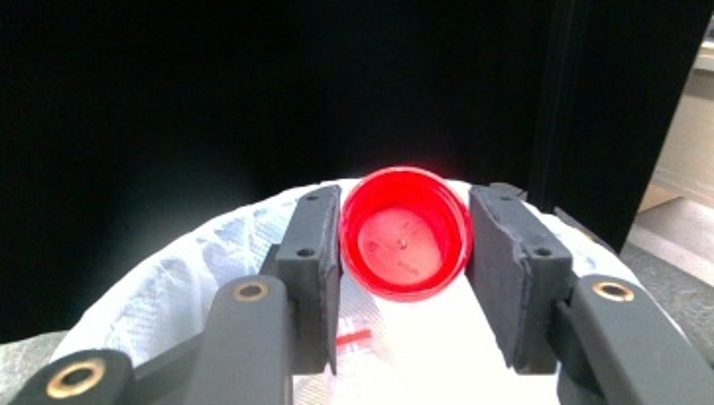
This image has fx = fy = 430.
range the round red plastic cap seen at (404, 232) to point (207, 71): 1137 millimeters.
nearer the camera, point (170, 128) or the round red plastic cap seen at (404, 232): The round red plastic cap seen at (404, 232).
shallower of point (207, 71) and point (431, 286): Point (431, 286).
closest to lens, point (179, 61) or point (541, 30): Point (179, 61).
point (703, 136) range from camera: 1400 millimeters.
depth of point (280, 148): 1298 millimeters.
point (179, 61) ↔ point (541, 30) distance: 1177 millimeters.
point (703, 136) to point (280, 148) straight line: 1405 millimeters.
